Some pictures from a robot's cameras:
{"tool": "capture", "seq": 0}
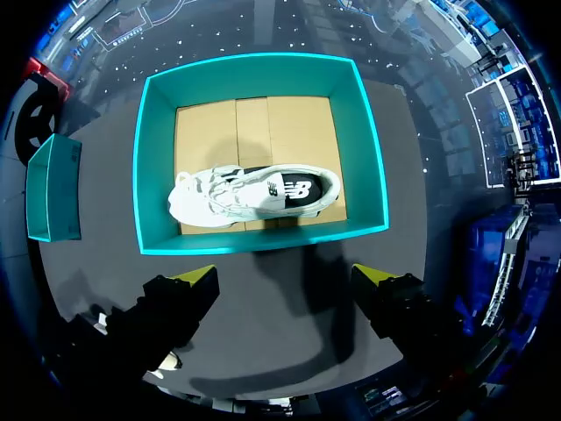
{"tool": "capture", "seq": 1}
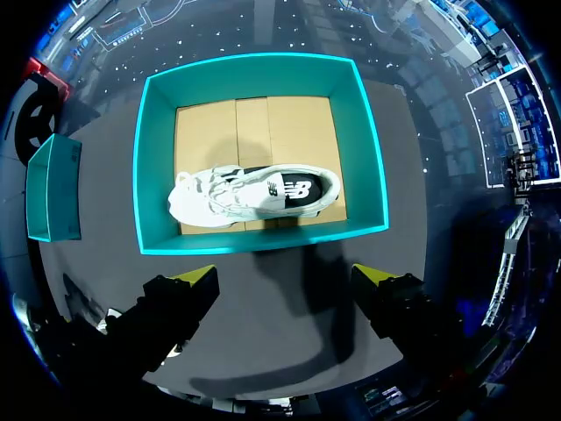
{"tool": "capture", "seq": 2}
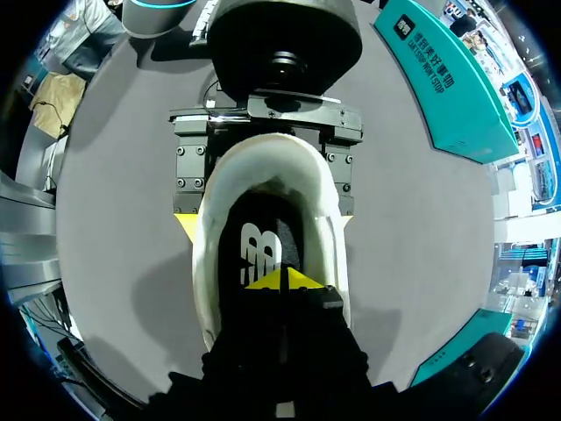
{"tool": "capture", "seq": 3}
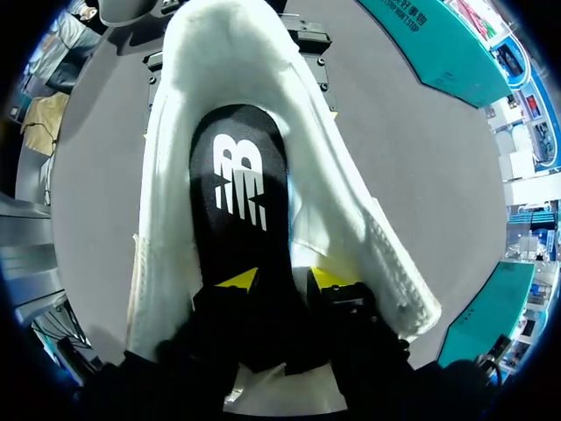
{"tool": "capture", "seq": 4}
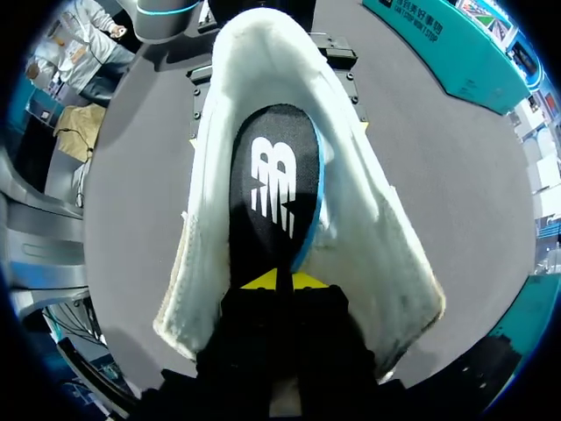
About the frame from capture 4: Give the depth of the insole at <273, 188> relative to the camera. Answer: 10.7 cm
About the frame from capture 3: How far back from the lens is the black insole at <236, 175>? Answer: 10.6 cm
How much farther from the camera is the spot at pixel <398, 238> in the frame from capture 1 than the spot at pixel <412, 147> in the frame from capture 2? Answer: 18.9 cm
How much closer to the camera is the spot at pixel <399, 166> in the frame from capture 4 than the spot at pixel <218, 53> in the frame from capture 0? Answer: 19.8 cm
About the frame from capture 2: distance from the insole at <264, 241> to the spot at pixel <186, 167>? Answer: 7.2 cm
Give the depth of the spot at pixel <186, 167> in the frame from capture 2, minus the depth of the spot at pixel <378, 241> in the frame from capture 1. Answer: -28.9 cm
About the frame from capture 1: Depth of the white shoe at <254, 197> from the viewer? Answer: 26.6 cm
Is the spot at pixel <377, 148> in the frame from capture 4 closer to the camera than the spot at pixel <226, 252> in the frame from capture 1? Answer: yep
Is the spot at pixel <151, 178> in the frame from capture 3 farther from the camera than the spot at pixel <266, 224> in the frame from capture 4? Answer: nope
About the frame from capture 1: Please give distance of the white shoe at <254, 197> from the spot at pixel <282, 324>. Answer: 30.7 cm
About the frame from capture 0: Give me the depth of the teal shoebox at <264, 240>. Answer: 24.7 cm
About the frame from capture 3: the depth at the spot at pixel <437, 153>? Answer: 17.8 cm
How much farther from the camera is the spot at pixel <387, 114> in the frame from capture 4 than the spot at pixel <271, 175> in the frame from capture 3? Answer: 5.7 cm
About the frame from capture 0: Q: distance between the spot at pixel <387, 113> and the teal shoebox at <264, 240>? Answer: 45.0 cm
